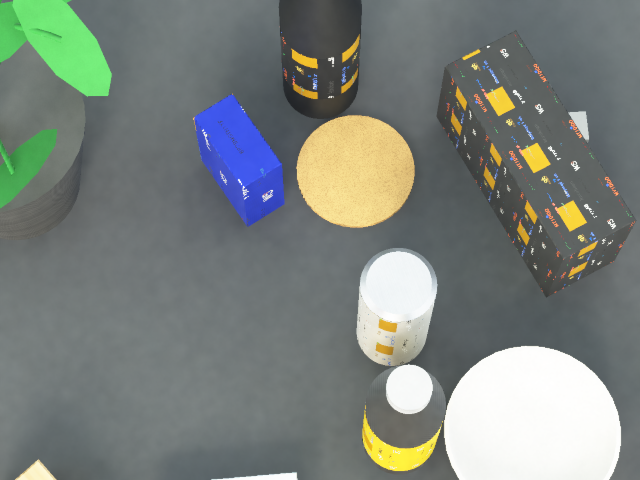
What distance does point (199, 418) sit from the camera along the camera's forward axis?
4.149ft

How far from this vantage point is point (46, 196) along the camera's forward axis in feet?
3.940

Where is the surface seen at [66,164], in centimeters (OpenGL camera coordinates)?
(-17.9, 5.3, -119.6)

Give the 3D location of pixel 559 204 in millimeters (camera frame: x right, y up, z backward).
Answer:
(171, 25, -1211)

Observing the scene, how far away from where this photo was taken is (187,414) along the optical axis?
49.83 inches

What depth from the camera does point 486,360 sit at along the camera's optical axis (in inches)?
48.81

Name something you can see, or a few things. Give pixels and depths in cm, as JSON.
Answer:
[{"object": "bottle", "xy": [402, 419], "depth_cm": 112.0}, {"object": "can", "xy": [395, 306], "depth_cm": 115.2}]

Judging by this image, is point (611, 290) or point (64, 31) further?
point (611, 290)

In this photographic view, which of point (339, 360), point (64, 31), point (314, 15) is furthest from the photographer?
point (339, 360)

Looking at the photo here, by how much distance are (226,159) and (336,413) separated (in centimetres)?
20.7

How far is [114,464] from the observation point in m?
1.254

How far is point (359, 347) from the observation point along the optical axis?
128.1cm

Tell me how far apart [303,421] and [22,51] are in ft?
1.120

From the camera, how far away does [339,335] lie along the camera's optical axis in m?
1.284

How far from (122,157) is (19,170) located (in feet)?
0.683

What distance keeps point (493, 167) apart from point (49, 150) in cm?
33.6

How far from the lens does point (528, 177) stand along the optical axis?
1.218 metres

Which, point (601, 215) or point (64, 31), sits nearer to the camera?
point (64, 31)
